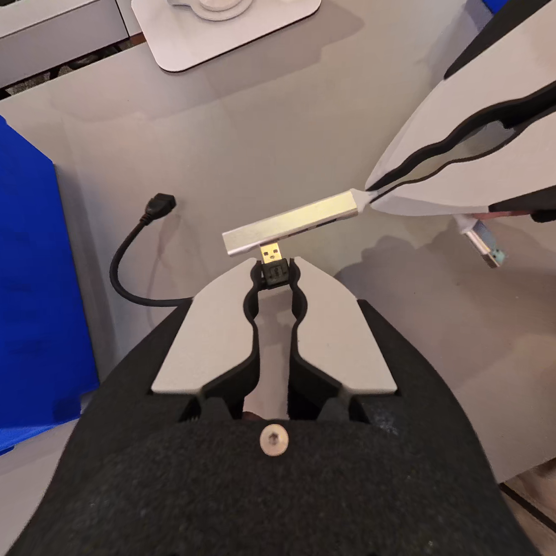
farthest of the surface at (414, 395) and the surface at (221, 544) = The surface at (414, 395)
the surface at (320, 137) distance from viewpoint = 10.1 inches
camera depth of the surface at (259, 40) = 11.5 inches
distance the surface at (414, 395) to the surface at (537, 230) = 10.5 inches
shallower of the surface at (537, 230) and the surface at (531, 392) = The surface at (531, 392)
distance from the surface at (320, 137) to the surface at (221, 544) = 11.7 inches
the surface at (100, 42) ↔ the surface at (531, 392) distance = 24.1 inches
